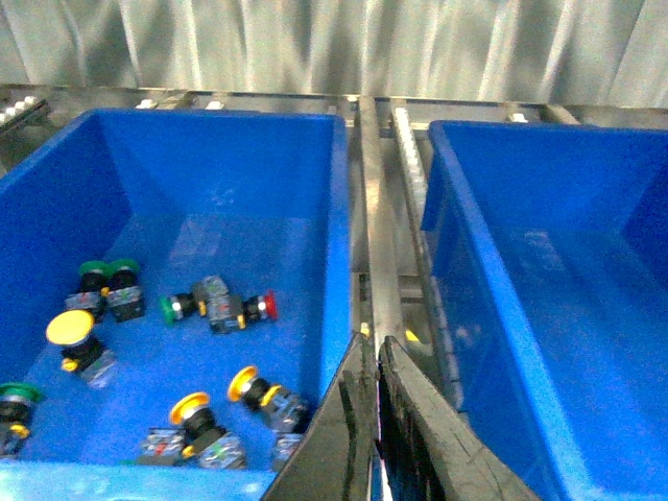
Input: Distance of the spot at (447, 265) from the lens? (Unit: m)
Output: 0.511
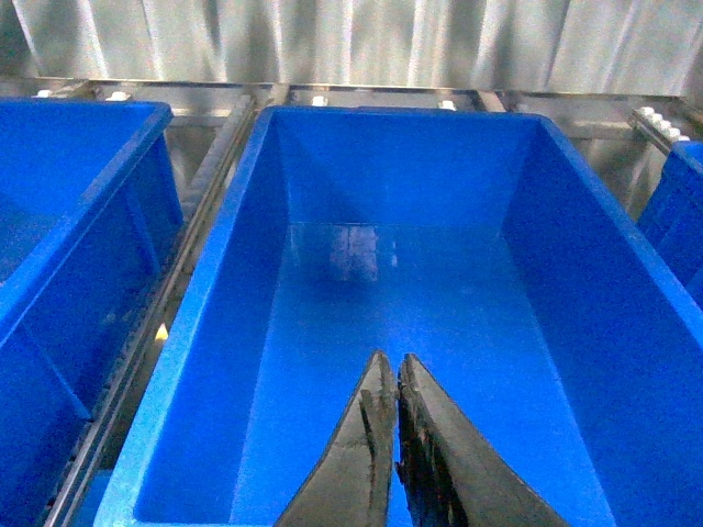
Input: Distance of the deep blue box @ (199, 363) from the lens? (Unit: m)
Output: 0.296
